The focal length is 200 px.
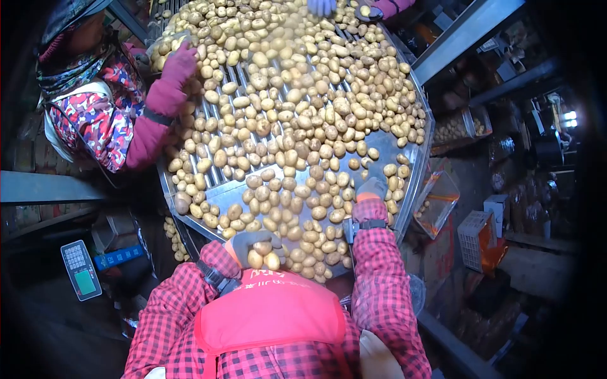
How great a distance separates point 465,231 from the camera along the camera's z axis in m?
1.19

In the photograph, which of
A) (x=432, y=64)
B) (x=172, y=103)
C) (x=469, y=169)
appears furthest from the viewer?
(x=469, y=169)

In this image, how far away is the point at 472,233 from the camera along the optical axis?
1104 millimetres

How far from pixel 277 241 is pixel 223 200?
0.874 ft

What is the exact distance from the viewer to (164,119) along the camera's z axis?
39.4 cm

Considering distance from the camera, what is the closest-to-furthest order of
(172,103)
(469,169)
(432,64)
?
(172,103) < (432,64) < (469,169)

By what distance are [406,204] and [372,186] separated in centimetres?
20.6

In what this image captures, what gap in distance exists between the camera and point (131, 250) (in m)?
0.74

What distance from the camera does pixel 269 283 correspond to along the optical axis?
1.048ft

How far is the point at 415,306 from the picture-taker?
999 millimetres

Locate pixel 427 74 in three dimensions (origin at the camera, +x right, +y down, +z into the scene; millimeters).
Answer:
(525, -443, 525)

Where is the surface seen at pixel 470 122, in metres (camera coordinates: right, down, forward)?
(1.058, -0.385, 0.740)

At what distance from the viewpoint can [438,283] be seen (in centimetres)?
124.5

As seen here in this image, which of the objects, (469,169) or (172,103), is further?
(469,169)

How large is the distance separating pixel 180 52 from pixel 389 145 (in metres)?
0.73

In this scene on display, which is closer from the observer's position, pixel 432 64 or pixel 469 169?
pixel 432 64

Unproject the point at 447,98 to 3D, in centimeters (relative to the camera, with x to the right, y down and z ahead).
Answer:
(158.7, -91.5, 134.9)

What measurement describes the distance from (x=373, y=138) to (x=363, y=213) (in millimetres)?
295

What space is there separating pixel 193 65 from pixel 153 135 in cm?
21.1

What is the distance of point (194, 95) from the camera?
0.57m

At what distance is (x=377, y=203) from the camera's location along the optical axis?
466 mm

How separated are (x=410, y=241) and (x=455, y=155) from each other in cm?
88.9
